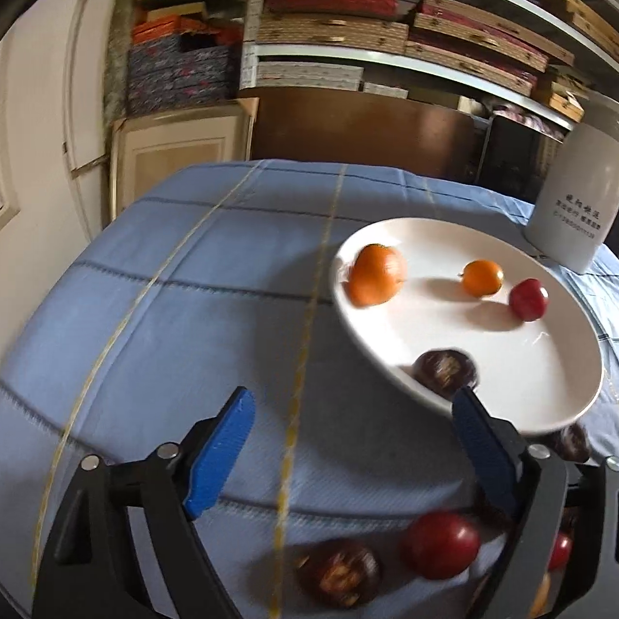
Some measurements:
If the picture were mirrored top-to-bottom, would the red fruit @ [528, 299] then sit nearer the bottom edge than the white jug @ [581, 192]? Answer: no
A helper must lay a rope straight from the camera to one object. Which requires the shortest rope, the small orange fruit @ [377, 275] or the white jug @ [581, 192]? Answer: the small orange fruit
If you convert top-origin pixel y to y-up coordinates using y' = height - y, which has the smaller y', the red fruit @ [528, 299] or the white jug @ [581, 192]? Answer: the red fruit
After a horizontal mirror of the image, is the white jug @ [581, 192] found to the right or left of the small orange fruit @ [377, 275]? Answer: left
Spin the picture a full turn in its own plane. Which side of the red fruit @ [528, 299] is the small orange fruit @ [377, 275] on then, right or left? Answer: left
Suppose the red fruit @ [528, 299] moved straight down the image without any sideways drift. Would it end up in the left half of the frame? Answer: no
